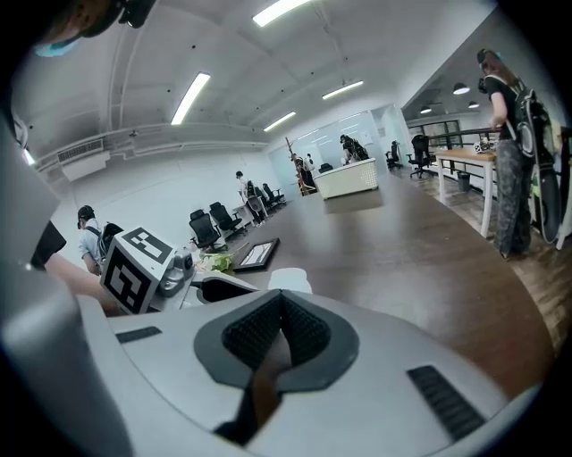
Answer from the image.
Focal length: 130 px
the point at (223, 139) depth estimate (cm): 378
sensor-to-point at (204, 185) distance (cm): 343
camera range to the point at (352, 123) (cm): 357
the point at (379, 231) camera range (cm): 29
